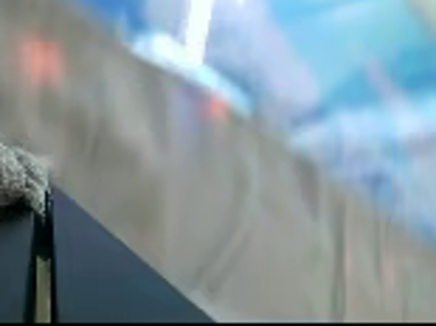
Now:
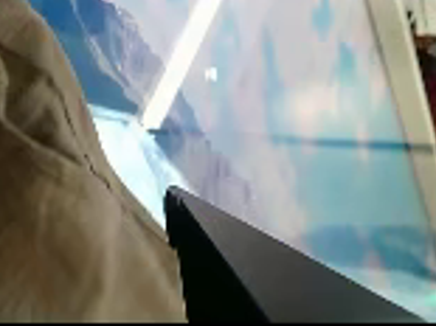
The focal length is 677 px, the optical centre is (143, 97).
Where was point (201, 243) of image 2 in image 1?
on the gripper
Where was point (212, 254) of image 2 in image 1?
on the gripper
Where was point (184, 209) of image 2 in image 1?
on the gripper
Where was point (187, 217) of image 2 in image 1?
on the gripper
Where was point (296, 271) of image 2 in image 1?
on the gripper
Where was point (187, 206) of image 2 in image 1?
on the gripper
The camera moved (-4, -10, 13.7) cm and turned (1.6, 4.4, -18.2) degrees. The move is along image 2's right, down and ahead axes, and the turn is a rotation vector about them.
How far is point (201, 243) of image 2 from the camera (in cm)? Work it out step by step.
In image 1: it moves with the camera, so can't triangulate
Depth by eye ≈ 13.9 cm
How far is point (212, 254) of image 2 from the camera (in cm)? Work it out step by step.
In image 1: it moves with the camera, so can't triangulate
Depth by eye ≈ 13.2 cm
